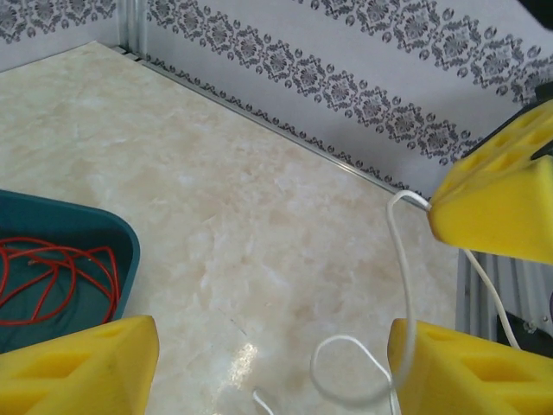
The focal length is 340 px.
How far away does pixel (289, 324) sit from the point where this was shot?
Answer:
34.8cm.
Can you measure pixel (487, 143) to pixel (289, 324)?
Answer:
26.4cm.
What's the camera depth reading for pixel (83, 92)?
Answer:
50.4cm.
